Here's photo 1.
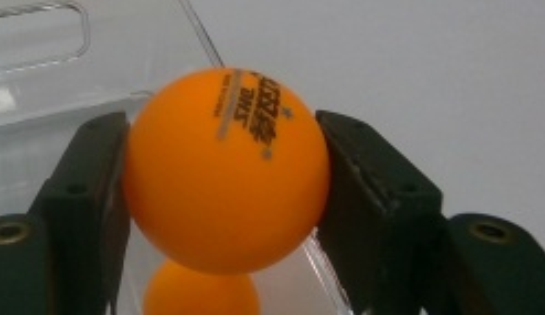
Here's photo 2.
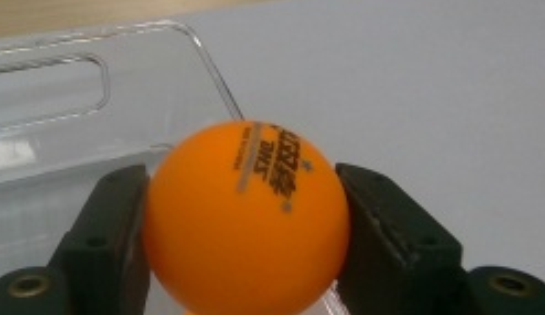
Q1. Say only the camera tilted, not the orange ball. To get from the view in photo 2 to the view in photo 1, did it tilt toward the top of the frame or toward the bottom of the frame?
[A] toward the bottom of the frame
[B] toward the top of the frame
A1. A

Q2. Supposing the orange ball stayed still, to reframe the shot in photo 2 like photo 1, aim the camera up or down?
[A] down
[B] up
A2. A

